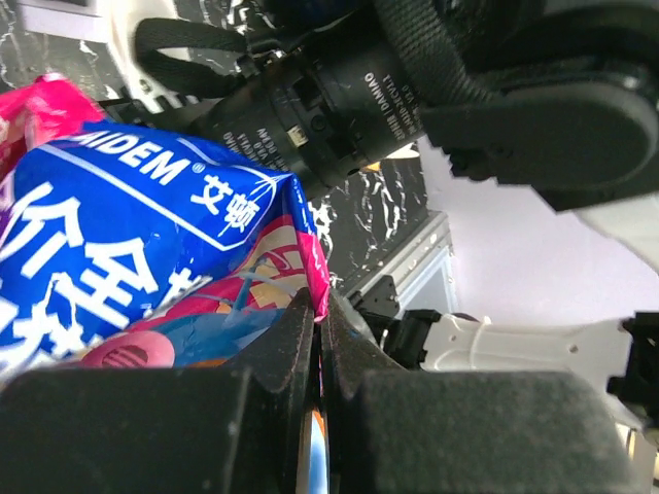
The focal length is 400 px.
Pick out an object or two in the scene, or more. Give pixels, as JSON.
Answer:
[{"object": "bag", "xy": [154, 237]}]

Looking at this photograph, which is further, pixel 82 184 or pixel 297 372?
pixel 82 184

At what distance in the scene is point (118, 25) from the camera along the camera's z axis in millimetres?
146

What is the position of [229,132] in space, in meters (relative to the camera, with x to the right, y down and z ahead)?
(-0.035, -0.045, 0.154)

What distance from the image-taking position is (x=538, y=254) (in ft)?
2.126

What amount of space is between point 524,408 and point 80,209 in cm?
12.5

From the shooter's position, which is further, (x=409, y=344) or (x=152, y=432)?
(x=409, y=344)

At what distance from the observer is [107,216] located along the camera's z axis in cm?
11.9

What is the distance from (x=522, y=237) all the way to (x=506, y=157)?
0.600 metres

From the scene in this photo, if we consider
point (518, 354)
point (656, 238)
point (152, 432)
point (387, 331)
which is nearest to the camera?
point (152, 432)

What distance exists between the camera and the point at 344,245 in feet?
1.733

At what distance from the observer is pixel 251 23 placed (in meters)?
0.390

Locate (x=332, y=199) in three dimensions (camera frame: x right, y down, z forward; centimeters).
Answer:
(1.3, -6.3, 50.1)

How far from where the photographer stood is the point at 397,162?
60.2 centimetres

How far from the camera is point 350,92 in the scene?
14.2cm

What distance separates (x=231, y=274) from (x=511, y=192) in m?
0.588

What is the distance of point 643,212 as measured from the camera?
0.131 m
